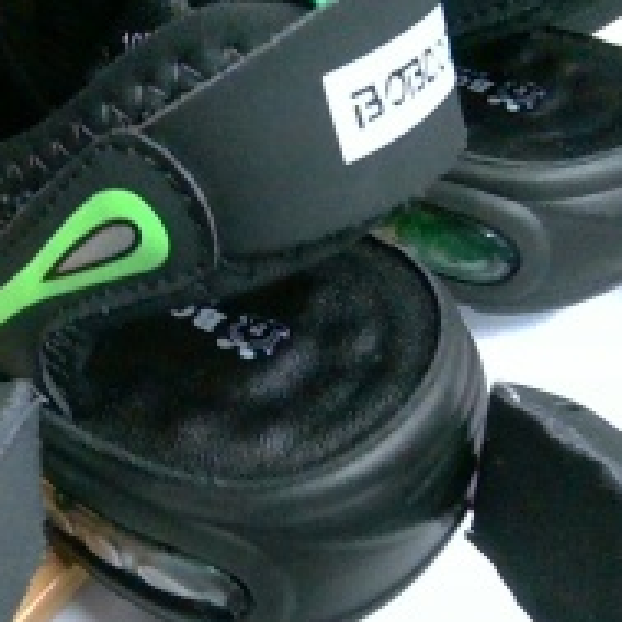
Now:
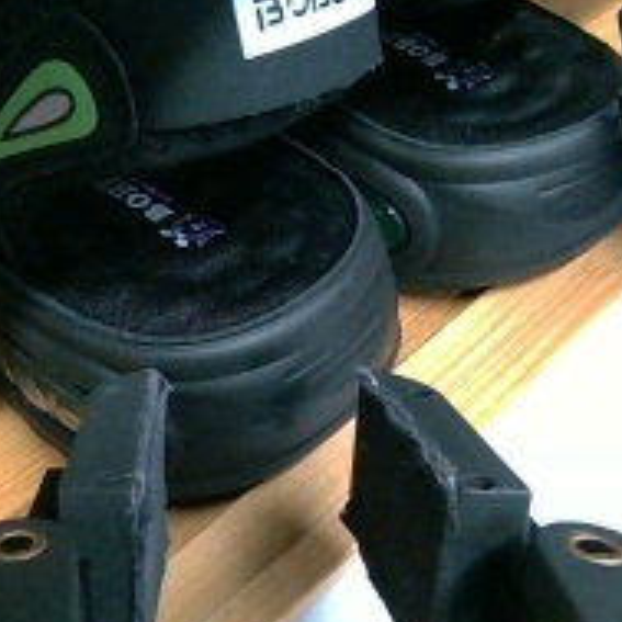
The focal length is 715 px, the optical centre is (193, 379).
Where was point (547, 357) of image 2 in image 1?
hidden
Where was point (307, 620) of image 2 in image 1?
hidden
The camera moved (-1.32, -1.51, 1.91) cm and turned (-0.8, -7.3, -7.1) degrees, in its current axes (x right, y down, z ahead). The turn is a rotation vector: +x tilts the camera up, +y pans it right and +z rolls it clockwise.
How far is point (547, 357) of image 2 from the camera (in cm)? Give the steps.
Match in image 1: hidden, so can't triangulate
Depth: about 13.7 cm
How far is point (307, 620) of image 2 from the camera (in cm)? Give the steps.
Match in image 1: hidden, so can't triangulate
Depth: about 11.9 cm
